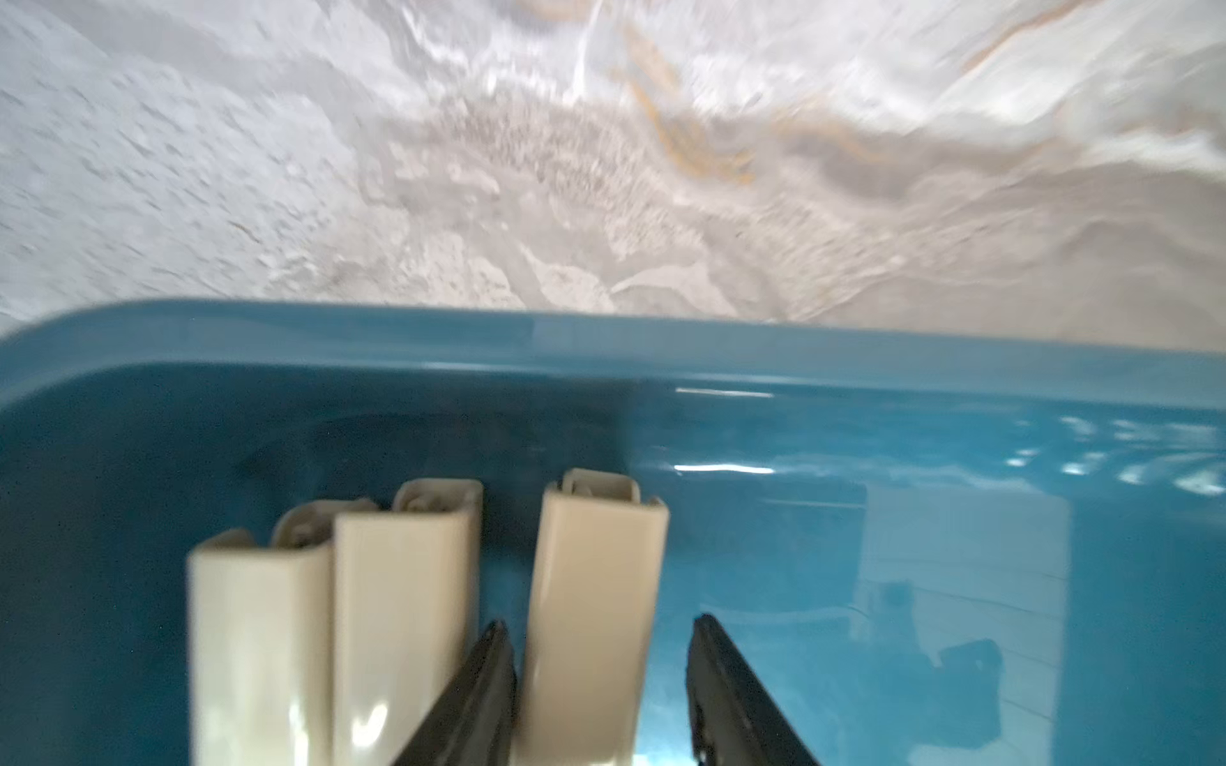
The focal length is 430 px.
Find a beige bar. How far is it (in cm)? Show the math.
Location: (576, 716)
Endpoints: (529, 614), (650, 631)
Size in pixels = √((650 - 529)² + (631 - 614)²) = 122 px
True size ≈ 2.5 cm
Depth = focal length × true size / size in pixels = 430 × 2.5 / 122 = 8.8 cm
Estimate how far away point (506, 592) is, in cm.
11.7
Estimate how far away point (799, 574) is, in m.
0.120
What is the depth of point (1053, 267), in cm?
12.5
